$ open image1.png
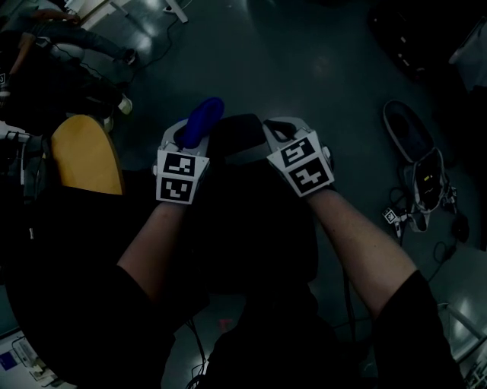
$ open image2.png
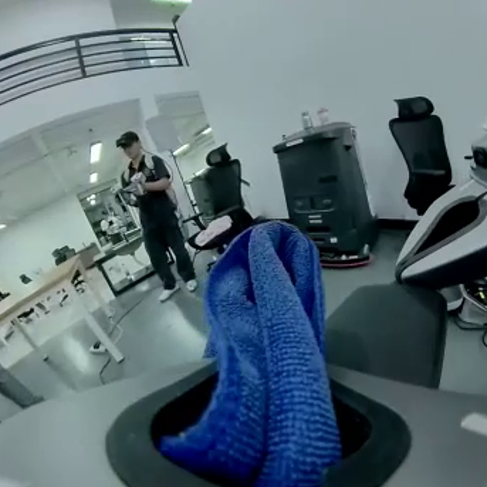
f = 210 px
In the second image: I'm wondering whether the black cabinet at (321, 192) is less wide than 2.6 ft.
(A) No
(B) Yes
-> B
